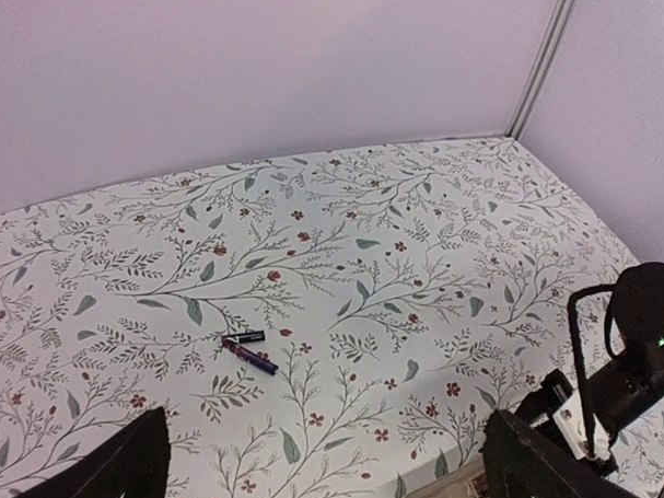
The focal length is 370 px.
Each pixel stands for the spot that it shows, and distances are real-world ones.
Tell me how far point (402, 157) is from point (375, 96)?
0.116m

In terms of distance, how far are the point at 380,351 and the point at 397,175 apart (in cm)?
32.1

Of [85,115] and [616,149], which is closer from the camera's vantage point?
[85,115]

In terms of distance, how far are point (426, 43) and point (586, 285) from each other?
1.569 feet

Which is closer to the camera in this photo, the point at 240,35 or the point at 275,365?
the point at 275,365

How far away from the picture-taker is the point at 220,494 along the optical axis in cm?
25.6

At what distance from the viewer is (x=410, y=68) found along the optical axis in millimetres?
587

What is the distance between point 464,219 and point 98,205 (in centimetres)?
53.9

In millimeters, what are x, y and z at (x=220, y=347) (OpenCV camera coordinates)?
(-110, 98, 350)

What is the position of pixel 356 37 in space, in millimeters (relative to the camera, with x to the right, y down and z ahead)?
(37, -318, 501)

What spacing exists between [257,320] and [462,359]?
0.225 meters

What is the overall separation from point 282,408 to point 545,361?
1.029 feet

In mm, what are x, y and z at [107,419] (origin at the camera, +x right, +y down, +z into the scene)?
(-205, 157, 275)

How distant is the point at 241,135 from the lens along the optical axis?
541 millimetres

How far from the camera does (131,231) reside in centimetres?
43.0

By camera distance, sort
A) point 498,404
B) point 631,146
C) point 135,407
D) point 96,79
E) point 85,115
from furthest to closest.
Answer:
point 631,146 → point 85,115 → point 96,79 → point 498,404 → point 135,407

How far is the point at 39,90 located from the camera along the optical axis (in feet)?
1.107

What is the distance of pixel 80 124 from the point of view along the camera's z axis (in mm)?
399

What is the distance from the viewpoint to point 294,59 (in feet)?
1.601

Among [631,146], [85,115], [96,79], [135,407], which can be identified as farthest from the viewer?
[631,146]

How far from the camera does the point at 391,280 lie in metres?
0.443

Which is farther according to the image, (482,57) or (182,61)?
(482,57)

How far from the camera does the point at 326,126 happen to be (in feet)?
1.972
